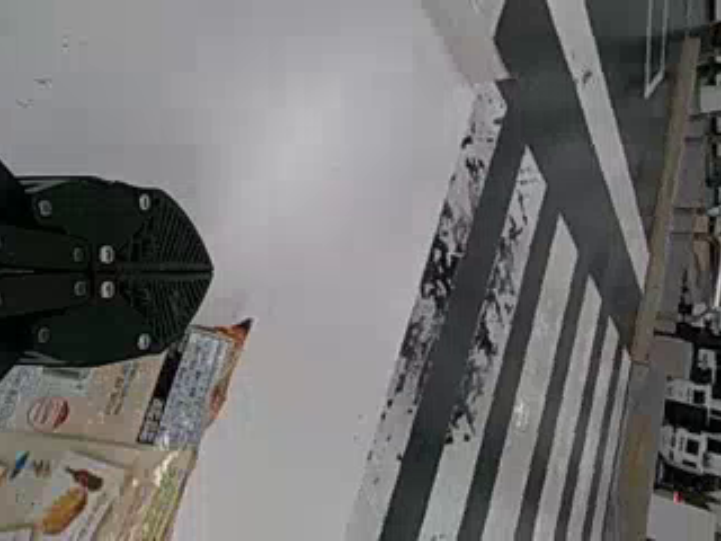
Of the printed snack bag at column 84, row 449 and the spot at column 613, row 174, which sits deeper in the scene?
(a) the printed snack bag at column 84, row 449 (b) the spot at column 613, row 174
(b)
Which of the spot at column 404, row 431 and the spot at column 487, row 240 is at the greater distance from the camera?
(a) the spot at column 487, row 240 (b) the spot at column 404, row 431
(a)
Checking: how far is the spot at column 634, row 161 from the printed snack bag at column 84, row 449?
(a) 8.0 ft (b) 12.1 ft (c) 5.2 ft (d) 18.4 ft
(d)
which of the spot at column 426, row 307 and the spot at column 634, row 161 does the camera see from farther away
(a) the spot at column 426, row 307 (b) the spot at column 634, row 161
(b)
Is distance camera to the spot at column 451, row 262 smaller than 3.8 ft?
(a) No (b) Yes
(a)
